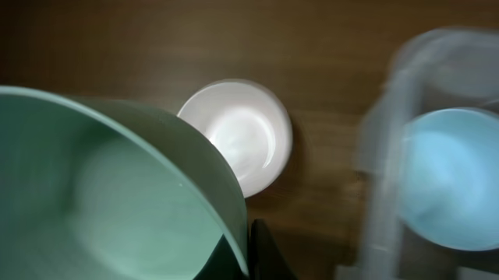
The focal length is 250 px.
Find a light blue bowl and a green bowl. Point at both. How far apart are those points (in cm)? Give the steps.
Light blue bowl: pixel (449, 186), depth ≈ 26.2 cm
Green bowl: pixel (122, 201), depth ≈ 11.8 cm
Difference across the image ≈ 26.9 cm
Depth difference = 26.2 - 11.8 = 14.4 cm
Straight-line distance = √(difference across the image² + depth difference²) = √(26.9² + 14.4²) = 30.5 cm
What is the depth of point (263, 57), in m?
0.309
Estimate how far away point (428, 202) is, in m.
0.263
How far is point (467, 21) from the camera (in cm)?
28.3
